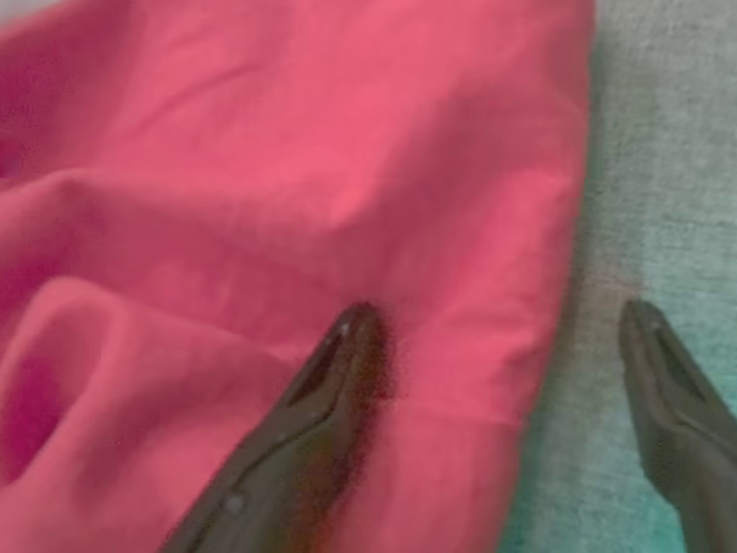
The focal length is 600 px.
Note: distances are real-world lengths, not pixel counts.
The spot at (637, 502) and the spot at (302, 413) sit about 5cm from each other.
Along the camera's viewing axis, the spot at (258, 292) is 10cm out.
From the lens, the spot at (302, 413) is about 9cm away.
The spot at (160, 235) has a depth from the camera of 10cm.
The image puts the spot at (637, 502) at a depth of 9cm.
